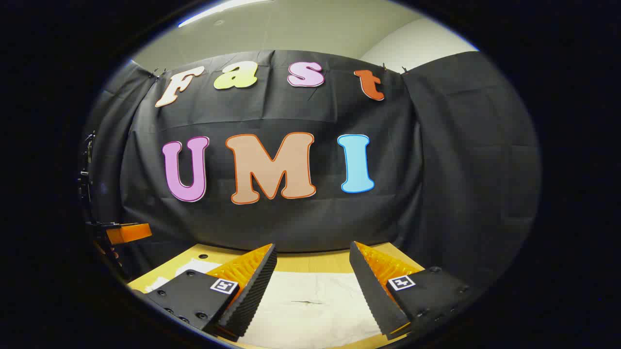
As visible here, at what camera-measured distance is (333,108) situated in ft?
1.866

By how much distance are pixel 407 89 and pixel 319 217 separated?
38.70 inches

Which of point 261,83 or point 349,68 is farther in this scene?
point 349,68

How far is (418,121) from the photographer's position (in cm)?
63.6

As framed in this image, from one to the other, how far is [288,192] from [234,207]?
21.2 cm

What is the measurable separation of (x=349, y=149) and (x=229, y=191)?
47.3 centimetres

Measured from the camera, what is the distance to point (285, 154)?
1.691 ft

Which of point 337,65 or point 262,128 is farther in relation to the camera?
point 337,65

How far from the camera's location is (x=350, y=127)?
57.7cm

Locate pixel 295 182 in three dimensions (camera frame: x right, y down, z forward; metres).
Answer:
(-0.053, 0.016, 0.528)

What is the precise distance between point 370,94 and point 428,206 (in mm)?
682

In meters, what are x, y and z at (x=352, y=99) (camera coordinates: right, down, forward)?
(0.185, -0.401, 0.591)

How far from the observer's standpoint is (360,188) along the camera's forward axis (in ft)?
1.853

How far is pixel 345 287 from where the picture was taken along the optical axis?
0.370 metres

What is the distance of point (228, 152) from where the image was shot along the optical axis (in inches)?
18.71

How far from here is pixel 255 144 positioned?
1.618 feet

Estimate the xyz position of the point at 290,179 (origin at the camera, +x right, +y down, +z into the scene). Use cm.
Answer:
(-7.1, 0.2, 52.4)

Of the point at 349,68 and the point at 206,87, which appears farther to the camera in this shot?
the point at 349,68

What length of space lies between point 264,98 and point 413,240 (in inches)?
40.33

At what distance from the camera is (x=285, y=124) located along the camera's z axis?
520 millimetres

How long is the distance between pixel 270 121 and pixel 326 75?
410 millimetres
